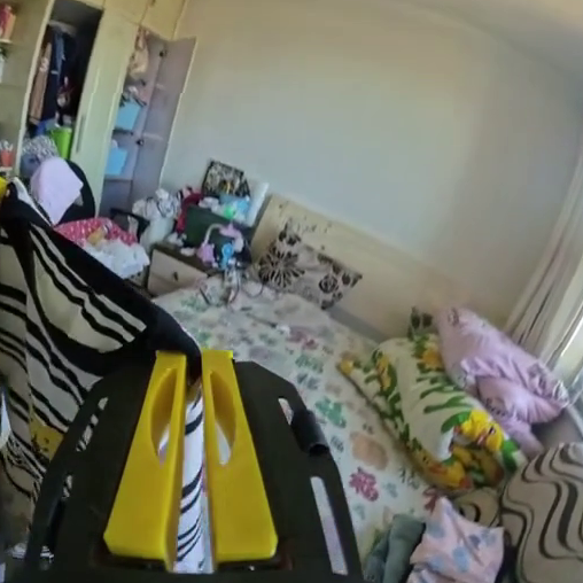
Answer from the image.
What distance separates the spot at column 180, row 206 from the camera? 2.29 m.
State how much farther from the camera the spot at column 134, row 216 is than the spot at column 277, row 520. 1.81 m.
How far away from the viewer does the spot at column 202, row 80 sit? 2.40 m.
